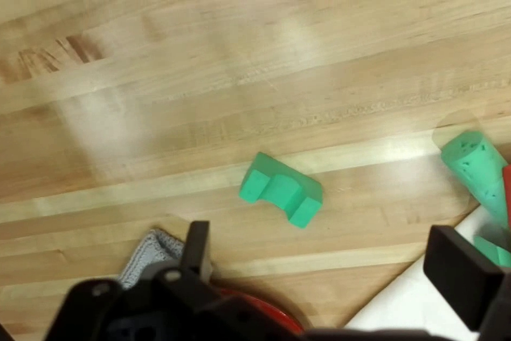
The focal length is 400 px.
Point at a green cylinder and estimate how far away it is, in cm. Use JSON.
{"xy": [470, 157], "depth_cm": 33.2}
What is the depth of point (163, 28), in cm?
34.9
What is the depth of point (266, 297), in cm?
50.5
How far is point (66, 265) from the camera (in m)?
0.531
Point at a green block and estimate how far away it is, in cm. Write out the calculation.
Pixel: (274, 184)
Opposite edges: (247, 172), (318, 210)
Size in the image = √((318 − 247)² + (210 − 172)²) = 81 px
Physical size ≈ 7.9 cm
Depth = focal length × physical size ÷ size in the image = 400 × 7.9 ÷ 81 = 39.0 cm
